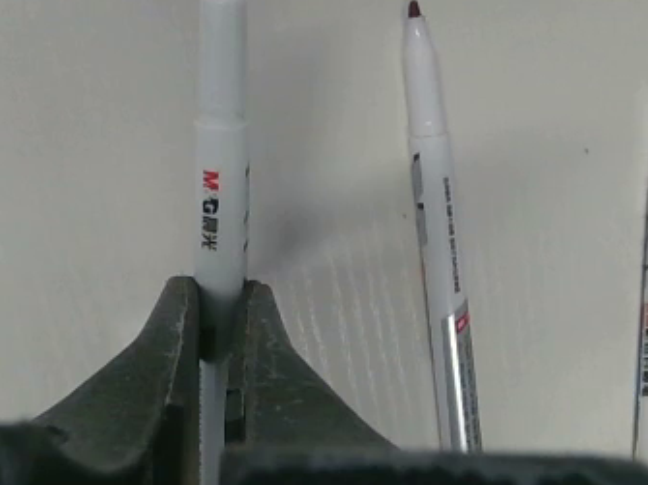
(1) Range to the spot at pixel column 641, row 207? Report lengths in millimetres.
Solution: 222 millimetres.
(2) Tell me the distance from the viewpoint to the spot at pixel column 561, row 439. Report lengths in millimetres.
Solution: 232 millimetres.
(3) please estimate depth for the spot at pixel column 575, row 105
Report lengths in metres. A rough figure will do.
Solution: 0.21 metres.
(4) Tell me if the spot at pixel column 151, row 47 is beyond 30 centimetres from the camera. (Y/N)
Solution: N.
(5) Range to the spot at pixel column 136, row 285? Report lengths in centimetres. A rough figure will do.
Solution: 18 centimetres.
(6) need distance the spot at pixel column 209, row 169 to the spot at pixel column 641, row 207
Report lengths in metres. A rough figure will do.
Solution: 0.14 metres.
